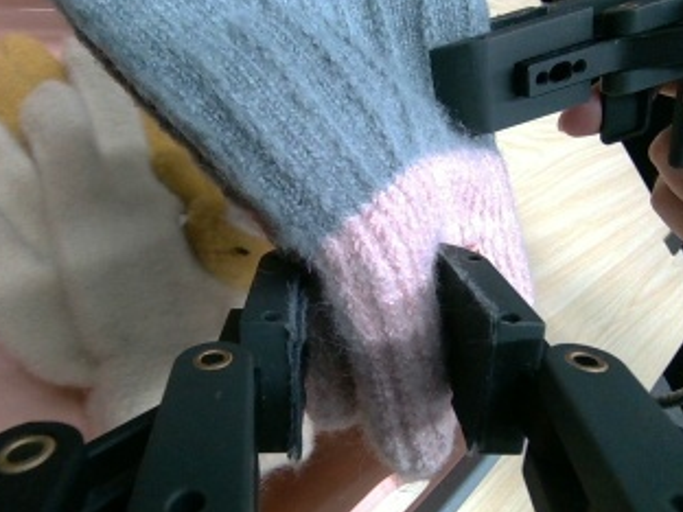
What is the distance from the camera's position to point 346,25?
0.110m

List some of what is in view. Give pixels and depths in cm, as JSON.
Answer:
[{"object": "pink cuff", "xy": [379, 320], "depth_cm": 8.4}, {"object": "cream glove", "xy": [29, 235], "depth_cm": 16.9}]

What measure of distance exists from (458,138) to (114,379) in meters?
0.129

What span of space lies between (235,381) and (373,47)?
0.088 metres

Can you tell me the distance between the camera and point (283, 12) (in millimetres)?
100

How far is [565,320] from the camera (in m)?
0.388

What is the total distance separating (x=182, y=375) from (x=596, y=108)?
0.549 feet

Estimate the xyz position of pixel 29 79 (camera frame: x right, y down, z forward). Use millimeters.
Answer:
(-127, -71, 186)

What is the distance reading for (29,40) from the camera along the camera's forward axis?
0.629 ft

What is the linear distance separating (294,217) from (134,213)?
11.7 centimetres

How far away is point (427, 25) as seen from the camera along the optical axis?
118mm

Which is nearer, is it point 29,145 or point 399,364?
point 399,364

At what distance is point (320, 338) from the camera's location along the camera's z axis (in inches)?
3.60

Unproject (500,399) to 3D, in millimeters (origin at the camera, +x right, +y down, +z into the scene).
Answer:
(25, 22, 75)

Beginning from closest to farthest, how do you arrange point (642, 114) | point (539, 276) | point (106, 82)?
point (642, 114)
point (106, 82)
point (539, 276)

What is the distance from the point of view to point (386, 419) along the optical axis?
3.57 inches

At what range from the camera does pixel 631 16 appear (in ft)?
0.359

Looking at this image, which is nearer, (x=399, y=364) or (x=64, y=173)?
(x=399, y=364)
